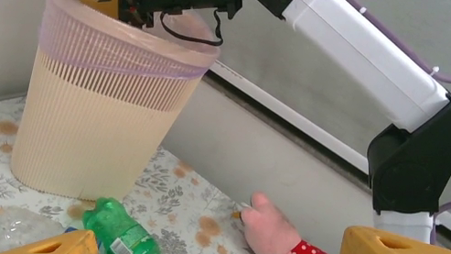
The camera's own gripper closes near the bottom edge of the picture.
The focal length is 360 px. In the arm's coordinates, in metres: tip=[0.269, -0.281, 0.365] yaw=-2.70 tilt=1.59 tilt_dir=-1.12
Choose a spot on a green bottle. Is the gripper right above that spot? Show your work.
Green bottle: pixel (129, 245)
Spot straight below the gripper: below the image
Gap right in the image ≈ 0.023 m
Gap up in the image ≈ 0.285 m
Image right, in the arm's axes = (cos(yaw), sin(yaw)) = (cos(-2.70), sin(-2.70)) = (-0.904, -0.427)
Image up, in the arm's axes = (-sin(yaw), cos(yaw)) = (0.427, -0.904)
Move = gap right × image right + gap up × image up = 0.023 × (-0.904, -0.427) + 0.285 × (0.427, -0.904) = (0.101, -0.267) m
Goal = tip + move = (0.269, -0.281) + (0.101, -0.267) = (0.370, -0.548) m
Distance to move = √(0.101² + (-0.267)²) = 0.285 m
Lined up (within 0.02 m)? 0.285 ≥ 0.02, so no
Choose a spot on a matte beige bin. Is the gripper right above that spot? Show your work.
Matte beige bin: pixel (111, 86)
Spot straight below the gripper: below the image
Gap right in the image ≈ -0.081 m
Gap up in the image ≈ 0.364 m
Image right, in the arm's axes = (cos(yaw), sin(yaw)) = (cos(-2.70), sin(-2.70)) = (-0.904, -0.427)
Image up, in the arm's axes = (-sin(yaw), cos(yaw)) = (0.427, -0.904)
Move = gap right × image right + gap up × image up = -0.081 × (-0.904, -0.427) + 0.364 × (0.427, -0.904) = (0.229, -0.294) m
Goal = tip + move = (0.269, -0.281) + (0.229, -0.294) = (0.498, -0.575) m
Distance to move = √(0.229² + (-0.294)²) = 0.373 m
Lined up (within 0.02 m)? 0.373 ≥ 0.02, so no
